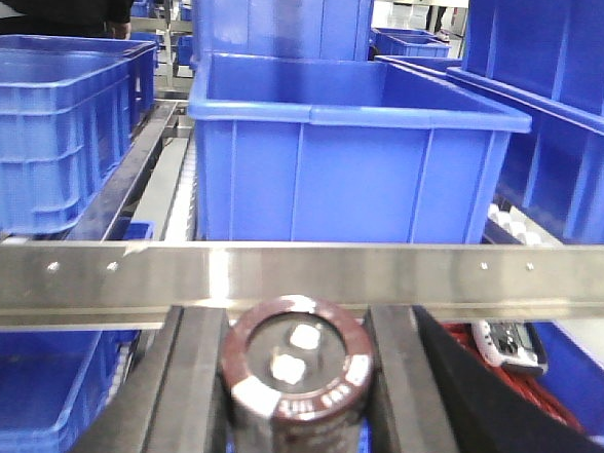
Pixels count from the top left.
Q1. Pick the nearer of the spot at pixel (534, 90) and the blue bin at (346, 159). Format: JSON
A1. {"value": "blue bin at (346, 159)"}

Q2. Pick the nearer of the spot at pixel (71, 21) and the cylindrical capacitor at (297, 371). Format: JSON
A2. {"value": "cylindrical capacitor at (297, 371)"}

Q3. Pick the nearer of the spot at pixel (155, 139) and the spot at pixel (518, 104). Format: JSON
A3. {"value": "spot at pixel (518, 104)"}

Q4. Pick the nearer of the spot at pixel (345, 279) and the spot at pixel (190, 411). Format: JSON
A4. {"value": "spot at pixel (190, 411)"}

